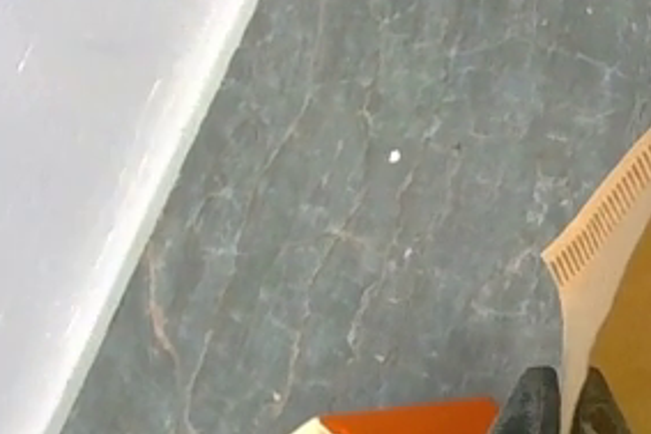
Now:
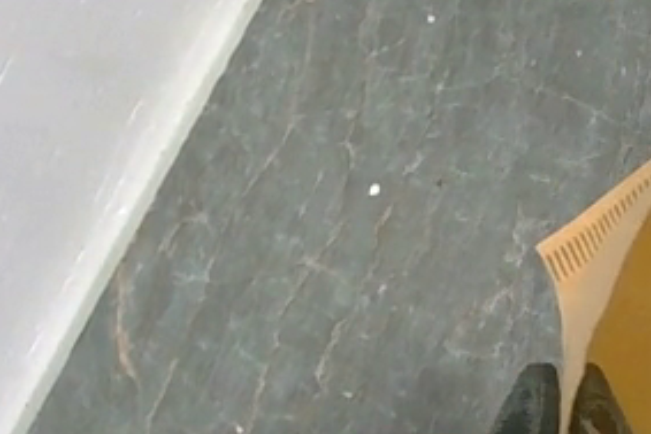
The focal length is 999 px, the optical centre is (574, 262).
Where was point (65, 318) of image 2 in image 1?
[100, 296]
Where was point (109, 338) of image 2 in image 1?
[144, 314]
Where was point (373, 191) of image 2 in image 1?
[393, 158]
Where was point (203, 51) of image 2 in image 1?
[217, 27]
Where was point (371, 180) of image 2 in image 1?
[391, 147]
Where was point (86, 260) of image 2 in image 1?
[116, 239]
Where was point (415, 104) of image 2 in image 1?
[429, 69]
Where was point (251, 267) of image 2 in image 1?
[278, 238]
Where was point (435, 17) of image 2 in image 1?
out of view
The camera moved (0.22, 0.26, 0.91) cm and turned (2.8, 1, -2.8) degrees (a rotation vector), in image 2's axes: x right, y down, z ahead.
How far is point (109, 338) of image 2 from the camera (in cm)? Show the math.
Same point in image 1: (144, 314)
Lens distortion: small
Corrected for the turn = (144, 314) rotated by (-2.8, -1, 2.8) degrees = (118, 342)
Shift in x = 118 - 109 = 9 px, too small to triangulate
Estimated depth ≈ 62.2 cm
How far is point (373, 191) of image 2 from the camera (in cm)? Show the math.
Same point in image 1: (393, 158)
Lens distortion: small
Corrected for the turn = (393, 158) rotated by (-2.8, -1, 2.8) degrees = (380, 198)
Shift in x = 380 - 373 = 7 px, too small to triangulate
Estimated depth ≈ 54.3 cm
